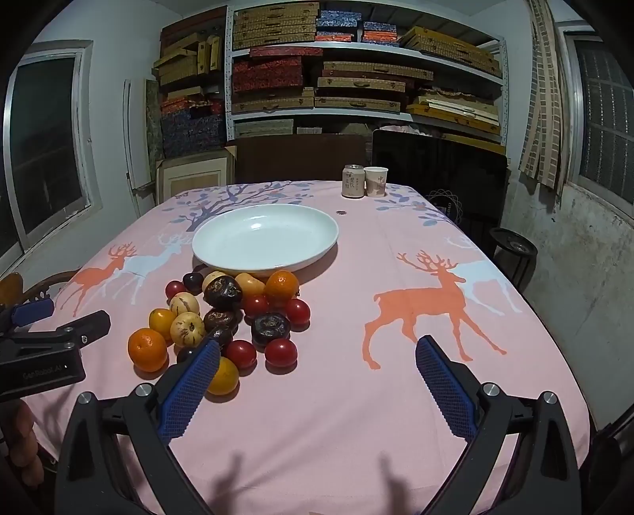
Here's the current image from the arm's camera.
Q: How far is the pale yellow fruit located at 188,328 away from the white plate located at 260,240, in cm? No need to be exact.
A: 25 cm.
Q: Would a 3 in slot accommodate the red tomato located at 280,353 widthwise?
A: Yes.
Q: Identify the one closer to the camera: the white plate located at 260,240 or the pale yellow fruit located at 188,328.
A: The pale yellow fruit.
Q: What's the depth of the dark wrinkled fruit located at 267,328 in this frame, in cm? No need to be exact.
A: 25 cm.
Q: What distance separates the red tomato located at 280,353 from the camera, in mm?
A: 219 mm.
